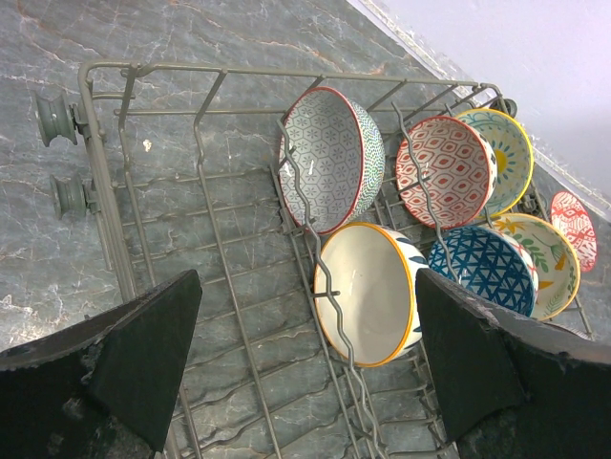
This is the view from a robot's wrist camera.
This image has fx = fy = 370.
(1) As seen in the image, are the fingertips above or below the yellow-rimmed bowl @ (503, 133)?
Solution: below
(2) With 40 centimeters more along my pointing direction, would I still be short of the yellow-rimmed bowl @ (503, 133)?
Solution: nope
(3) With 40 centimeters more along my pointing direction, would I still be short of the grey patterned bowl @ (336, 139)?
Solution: nope
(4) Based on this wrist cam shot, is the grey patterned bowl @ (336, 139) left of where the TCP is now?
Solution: nope
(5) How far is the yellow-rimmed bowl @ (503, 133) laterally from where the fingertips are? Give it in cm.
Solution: right: 21.9
